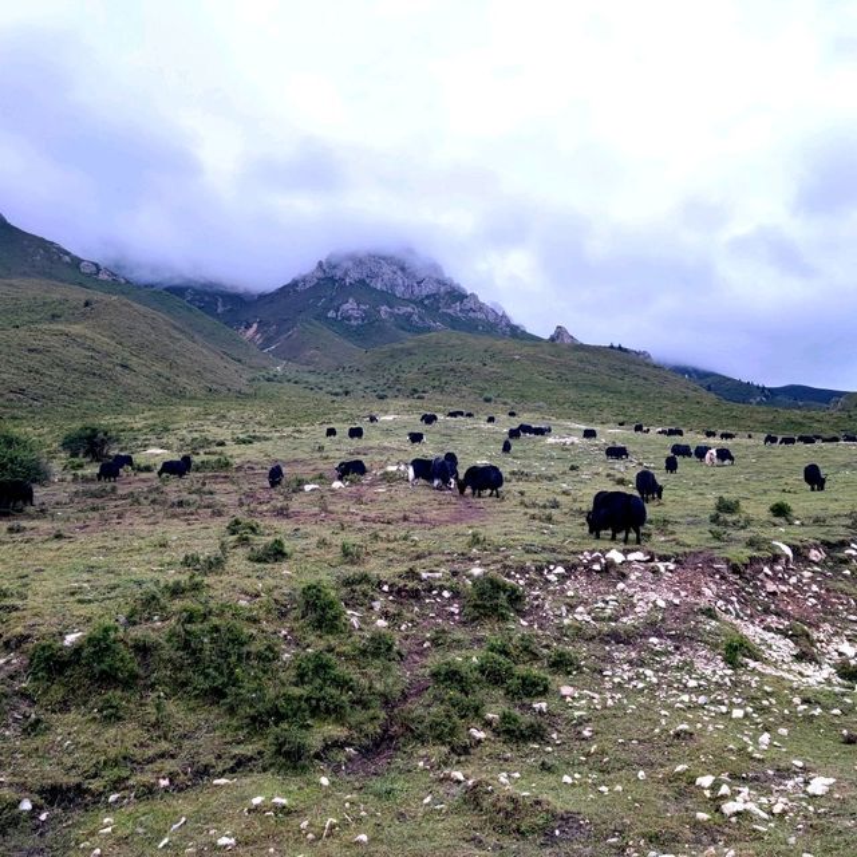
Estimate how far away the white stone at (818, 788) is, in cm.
804.7
